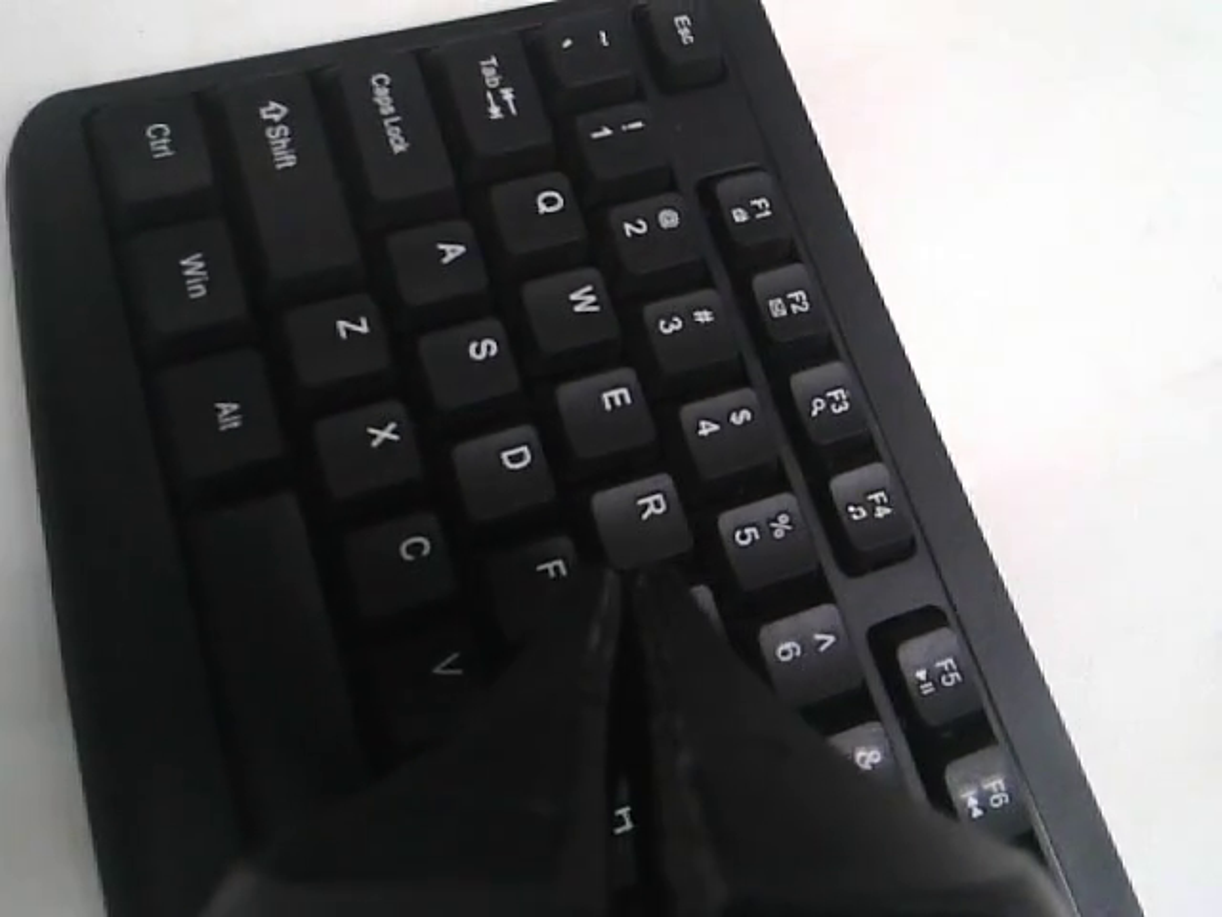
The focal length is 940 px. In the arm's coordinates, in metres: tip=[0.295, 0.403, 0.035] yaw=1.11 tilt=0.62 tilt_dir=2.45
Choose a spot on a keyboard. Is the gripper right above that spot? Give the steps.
Keyboard: pixel (413, 323)
Going straight down, the gripper lands at: (592, 679)
Error right in the picture ≈ -0.030 m
Error up in the picture ≈ 0.056 m
Picture right, in the arm's axes = (cos(yaw), sin(yaw)) = (cos(1.11), sin(1.11)) = (0.445, 0.896)
Picture up, in the arm's axes = (-sin(yaw), cos(yaw)) = (-0.896, 0.445)
Move = error right × picture right + error up × picture up = -0.030 × (0.445, 0.896) + 0.056 × (-0.896, 0.445) = (-0.064, -0.002) m
Target = tip + move = (0.295, 0.403) + (-0.064, -0.002) = (0.231, 0.401) m
Length of the move = √((-0.064)² + (-0.002)²) = 0.064 m
Lined up (within 0.02 m)? 0.064 ≥ 0.02, so no
